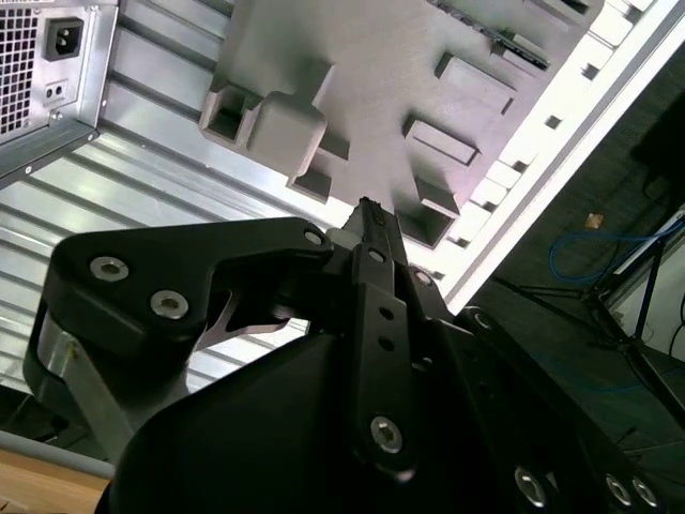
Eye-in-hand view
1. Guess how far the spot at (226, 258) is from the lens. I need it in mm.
94
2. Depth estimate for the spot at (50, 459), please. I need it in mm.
830
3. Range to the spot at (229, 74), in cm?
30.4
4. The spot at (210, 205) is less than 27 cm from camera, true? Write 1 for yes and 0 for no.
0
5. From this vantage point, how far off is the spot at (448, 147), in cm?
31.4
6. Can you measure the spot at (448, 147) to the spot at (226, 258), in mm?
257
